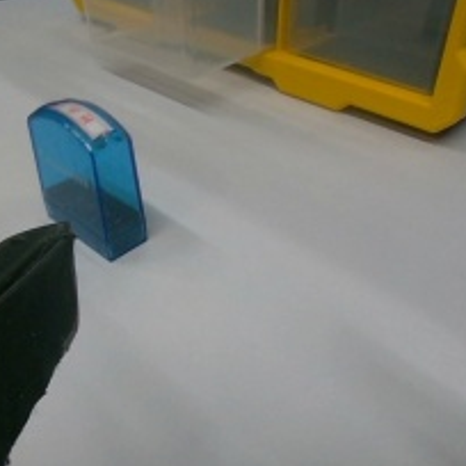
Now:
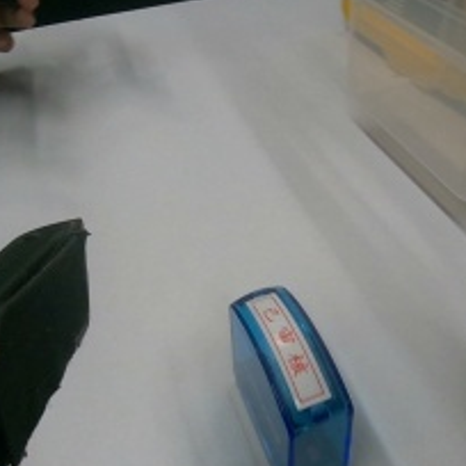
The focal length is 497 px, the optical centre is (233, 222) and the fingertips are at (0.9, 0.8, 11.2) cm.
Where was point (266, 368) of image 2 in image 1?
[65, 128]
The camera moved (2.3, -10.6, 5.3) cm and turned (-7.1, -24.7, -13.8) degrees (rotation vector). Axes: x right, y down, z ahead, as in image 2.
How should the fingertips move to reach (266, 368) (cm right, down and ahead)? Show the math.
In image 1: (65, 128)
Lens distortion: small
Without the rotation = (65, 128) rotated by (7.1, 24.7, 13.8) degrees = (316, 55)
Shift in y = 55 - 368 = -313 px
Pixels from centre = 55 - 222 = -167 px
Depth = (focal length · move down - pixels from centre · move ahead) / shift = (497 · (-10.6) - (-167) · 5.3) / (-313) = (-5268.2 - (-885.1)) / (-313) = -4383.1 / (-313) = 14.0 cm
Right of the camera = (x - centre x) · depth / focal length = (266 - 233) · 14.0 / 497 = 0.9 cm
Down from the camera = (y - centre y) · depth / focal length = (368 - 222) · 14.0 / 497 = 4.1 cm
From the fingertips = (right, down, depth) - fingertips = (0.9, 4.1, 14.0) - (0.9, 0.8, 11.2) = (0.0, 3.3, 2.8) cm
If I closed now, would that point be between the fingertips? no
